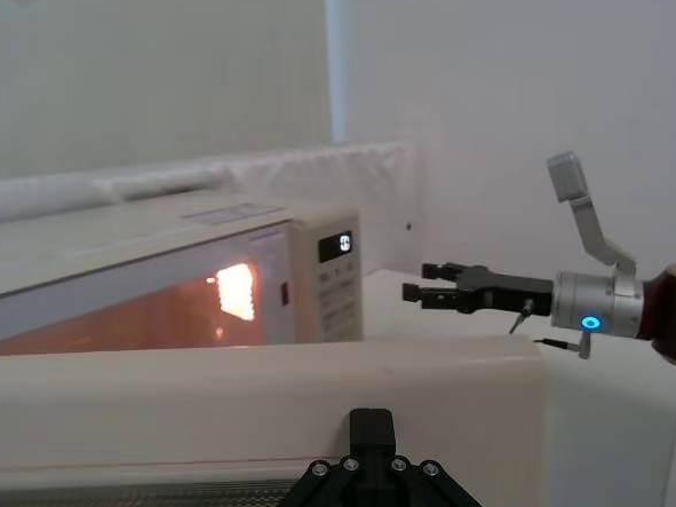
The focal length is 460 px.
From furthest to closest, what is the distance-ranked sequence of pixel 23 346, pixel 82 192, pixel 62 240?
pixel 82 192
pixel 62 240
pixel 23 346

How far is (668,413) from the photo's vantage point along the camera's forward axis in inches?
21.20

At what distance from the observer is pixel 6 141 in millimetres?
579

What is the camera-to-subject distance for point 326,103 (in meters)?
1.101

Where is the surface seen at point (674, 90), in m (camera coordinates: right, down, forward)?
(0.597, -0.289, 0.794)

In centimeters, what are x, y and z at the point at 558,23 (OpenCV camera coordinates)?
(42.3, -44.1, 86.2)

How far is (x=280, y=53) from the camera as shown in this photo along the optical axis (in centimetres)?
95.5

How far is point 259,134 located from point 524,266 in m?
0.651

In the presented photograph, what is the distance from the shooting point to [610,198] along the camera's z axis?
0.893m

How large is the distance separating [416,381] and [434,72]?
0.972 meters

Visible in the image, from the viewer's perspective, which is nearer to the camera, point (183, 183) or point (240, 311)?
point (240, 311)

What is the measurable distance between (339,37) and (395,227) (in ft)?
1.584

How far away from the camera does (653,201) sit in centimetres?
85.5

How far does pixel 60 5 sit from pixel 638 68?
0.940 meters

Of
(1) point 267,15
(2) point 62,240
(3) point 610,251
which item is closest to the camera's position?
(2) point 62,240

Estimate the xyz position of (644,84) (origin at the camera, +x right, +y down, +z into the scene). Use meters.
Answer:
(0.558, -0.309, 0.815)

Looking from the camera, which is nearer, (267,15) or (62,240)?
(62,240)

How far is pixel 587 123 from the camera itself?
0.881 m

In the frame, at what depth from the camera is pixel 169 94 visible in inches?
29.80

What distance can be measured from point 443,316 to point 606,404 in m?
0.316

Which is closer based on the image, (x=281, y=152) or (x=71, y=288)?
(x=71, y=288)

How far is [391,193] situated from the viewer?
1.042m

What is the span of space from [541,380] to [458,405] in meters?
0.035
